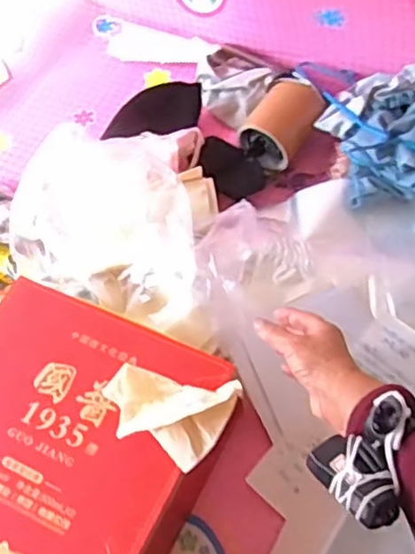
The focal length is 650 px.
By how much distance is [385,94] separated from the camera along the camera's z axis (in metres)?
0.862

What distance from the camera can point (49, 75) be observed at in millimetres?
1109

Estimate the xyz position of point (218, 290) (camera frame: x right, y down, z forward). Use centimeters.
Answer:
(1.2, 1.6, 70.3)

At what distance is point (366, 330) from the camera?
760 millimetres

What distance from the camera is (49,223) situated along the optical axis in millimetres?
751

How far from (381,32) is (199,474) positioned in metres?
0.634

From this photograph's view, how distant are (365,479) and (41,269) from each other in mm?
498

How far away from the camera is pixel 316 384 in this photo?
55.8cm

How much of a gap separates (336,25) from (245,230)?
14.61 inches

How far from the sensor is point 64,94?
1.086m

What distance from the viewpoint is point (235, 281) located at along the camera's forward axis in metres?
0.717

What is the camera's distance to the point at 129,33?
1130 mm

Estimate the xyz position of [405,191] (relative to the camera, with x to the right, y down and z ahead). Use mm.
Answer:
(250, -106, 827)

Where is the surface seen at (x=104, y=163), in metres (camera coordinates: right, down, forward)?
(-0.125, -0.137, 0.804)

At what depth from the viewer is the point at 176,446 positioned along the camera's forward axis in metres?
0.620
